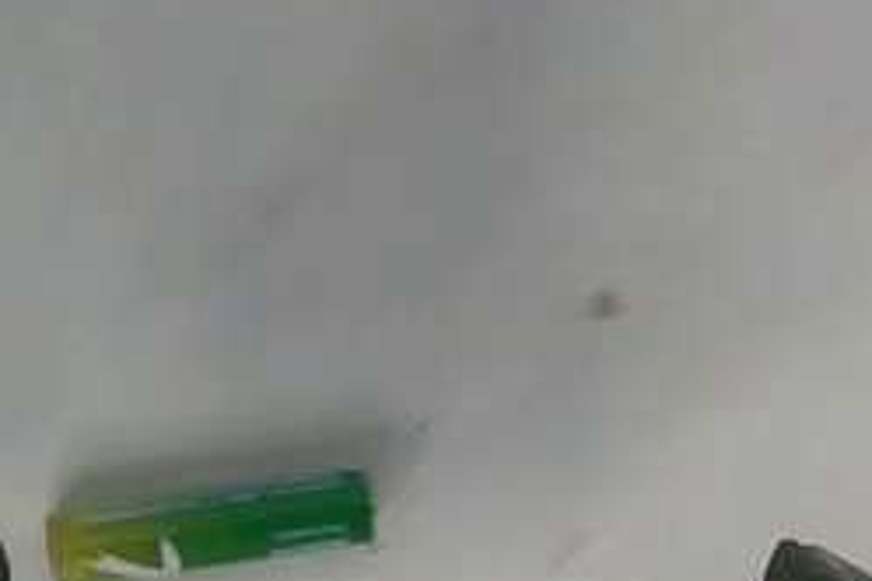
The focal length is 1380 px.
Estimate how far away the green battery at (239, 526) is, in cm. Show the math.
Real span ≈ 4.3 cm
Edge pixels: (49, 557), (374, 505)
Span in pixels = √((374 - 49)² + (557 - 505)²) = 329 px
Distance = focal length · real span / span in pixels = 1380 · 4.3 / 329 = 18.0 cm
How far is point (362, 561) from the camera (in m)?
0.194
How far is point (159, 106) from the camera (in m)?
0.172
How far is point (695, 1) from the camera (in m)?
0.182
